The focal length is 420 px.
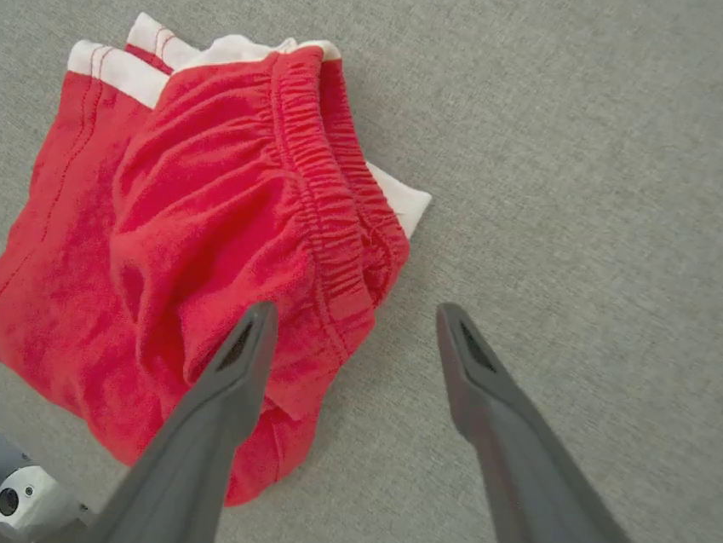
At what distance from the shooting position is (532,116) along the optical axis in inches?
6.86

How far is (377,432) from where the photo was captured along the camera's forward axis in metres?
0.175

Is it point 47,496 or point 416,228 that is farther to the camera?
point 47,496

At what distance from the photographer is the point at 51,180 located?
179 millimetres

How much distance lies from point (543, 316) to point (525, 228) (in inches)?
1.43

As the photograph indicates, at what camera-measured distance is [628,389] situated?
16.4 centimetres

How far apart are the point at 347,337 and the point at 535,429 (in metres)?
0.078

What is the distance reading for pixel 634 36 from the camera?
0.583 ft

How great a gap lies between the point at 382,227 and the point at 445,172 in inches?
1.70

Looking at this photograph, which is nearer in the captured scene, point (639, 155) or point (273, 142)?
point (273, 142)

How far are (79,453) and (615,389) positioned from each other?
0.792 ft

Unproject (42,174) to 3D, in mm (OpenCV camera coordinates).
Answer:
(-143, -43, 181)

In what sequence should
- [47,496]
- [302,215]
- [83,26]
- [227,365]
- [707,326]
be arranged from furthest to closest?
[47,496], [83,26], [707,326], [302,215], [227,365]

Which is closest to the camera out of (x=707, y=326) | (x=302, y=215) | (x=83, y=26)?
(x=302, y=215)

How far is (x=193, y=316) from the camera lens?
0.128 metres

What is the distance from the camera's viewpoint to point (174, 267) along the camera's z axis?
12.6 cm

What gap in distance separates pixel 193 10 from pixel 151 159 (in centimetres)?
9.5

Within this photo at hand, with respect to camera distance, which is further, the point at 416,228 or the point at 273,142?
the point at 416,228

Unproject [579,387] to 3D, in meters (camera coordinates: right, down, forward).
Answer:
(0.086, 0.046, 0.166)

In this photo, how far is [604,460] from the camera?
0.165 meters

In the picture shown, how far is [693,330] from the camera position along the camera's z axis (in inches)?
6.42

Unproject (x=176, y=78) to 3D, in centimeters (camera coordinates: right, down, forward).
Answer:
(-6.8, -7.1, 15.1)

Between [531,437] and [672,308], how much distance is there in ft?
0.446
